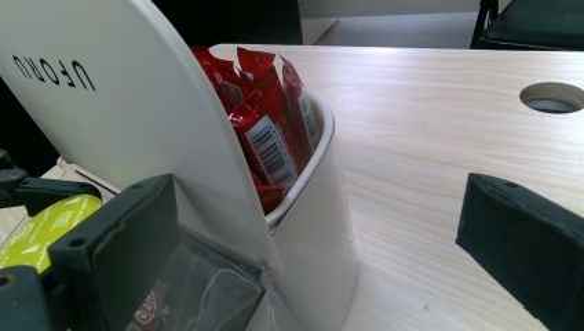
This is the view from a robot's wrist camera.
Prompt: In three-dimensional space, how far apart are the surface at column 254, row 82 and the surface at column 481, row 79?
Response: 30.2 cm

Prompt: Estimate depth: the surface at column 466, row 18.
Response: 148.8 cm

Prompt: Measure the straight-line distance from the surface at column 524, row 250 to the surface at column 375, row 243.
Response: 16.4 cm

Prompt: Quick one: how much further out is the surface at column 481, row 79 than the surface at column 270, row 188?
Response: 22.6 cm

Prompt: distance camera the surface at column 375, row 243
Response: 22.6 cm

Prompt: How far away from the viewer does the surface at column 254, row 82 sit?
Response: 12.7 cm

Prompt: Is the surface at column 524, row 250 in front of the surface at column 386, row 124, as seen from the camera? True or false?
Response: true

